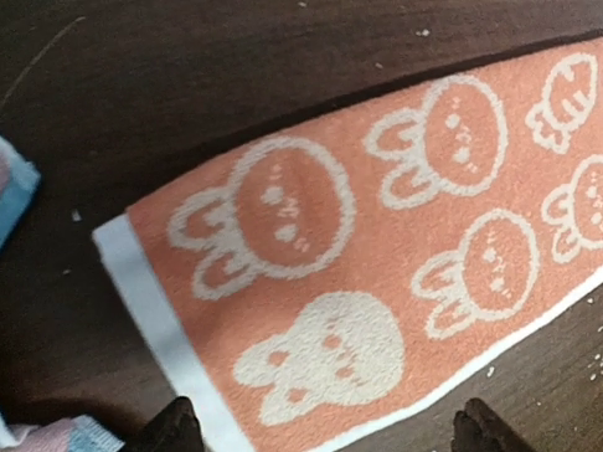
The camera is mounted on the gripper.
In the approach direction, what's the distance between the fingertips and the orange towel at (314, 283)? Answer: Close to 0.063 m.
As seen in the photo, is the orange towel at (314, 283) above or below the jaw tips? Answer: In the photo, the orange towel at (314, 283) is above the jaw tips.
